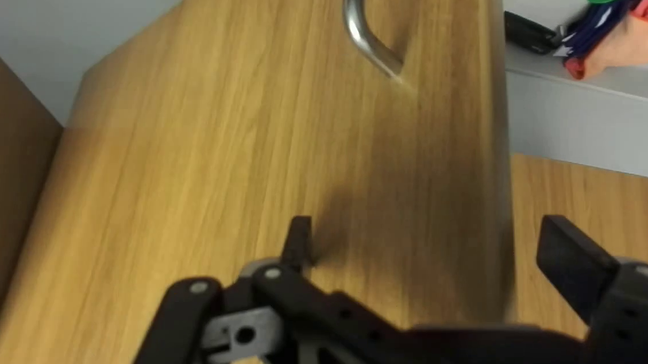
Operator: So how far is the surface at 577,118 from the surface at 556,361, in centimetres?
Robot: about 116.2cm
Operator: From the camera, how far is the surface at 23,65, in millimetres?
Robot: about 784mm
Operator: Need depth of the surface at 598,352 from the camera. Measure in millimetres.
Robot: about 76mm
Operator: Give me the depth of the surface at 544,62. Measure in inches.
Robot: about 41.8in
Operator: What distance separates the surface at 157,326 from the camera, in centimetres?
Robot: about 9.6cm
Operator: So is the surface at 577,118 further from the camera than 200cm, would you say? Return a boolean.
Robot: false
